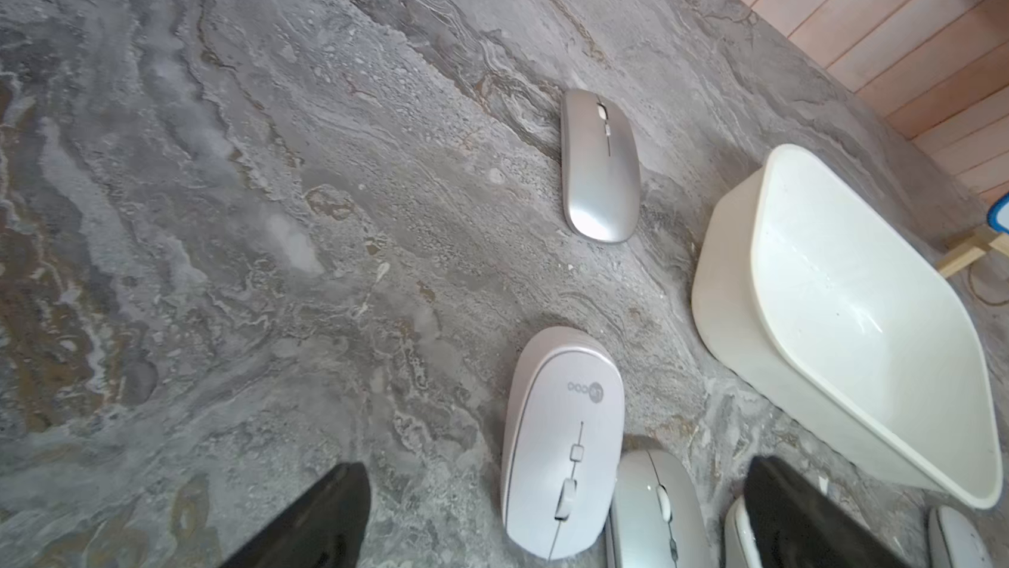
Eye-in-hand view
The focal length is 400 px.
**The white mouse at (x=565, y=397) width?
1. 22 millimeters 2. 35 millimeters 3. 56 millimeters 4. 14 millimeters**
3

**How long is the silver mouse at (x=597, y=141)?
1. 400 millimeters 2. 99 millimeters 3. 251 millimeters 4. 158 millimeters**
2

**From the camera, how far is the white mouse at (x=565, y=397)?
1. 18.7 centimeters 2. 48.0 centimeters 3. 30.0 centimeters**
1

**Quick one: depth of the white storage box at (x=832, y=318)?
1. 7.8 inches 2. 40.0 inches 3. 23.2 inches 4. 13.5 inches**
4

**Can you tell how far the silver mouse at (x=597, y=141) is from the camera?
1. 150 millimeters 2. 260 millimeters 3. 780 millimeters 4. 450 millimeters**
2

